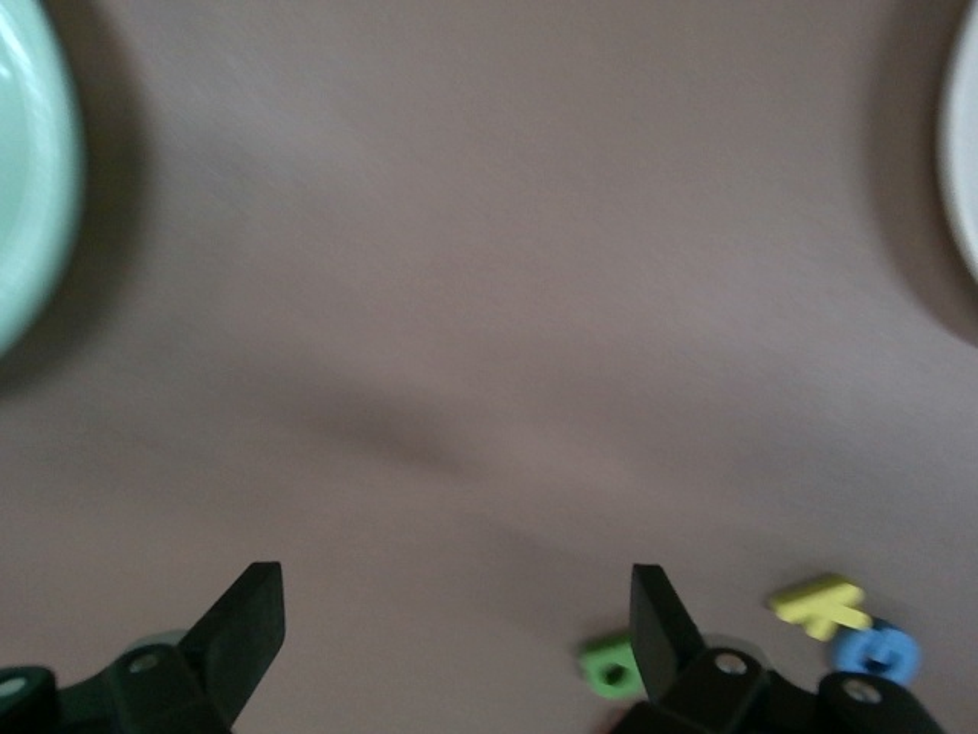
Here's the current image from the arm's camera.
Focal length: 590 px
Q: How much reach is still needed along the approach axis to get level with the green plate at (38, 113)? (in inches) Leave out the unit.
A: 1.8
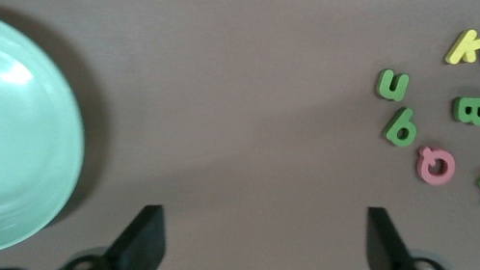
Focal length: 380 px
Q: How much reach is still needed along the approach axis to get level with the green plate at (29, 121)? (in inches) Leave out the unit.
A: 5.7
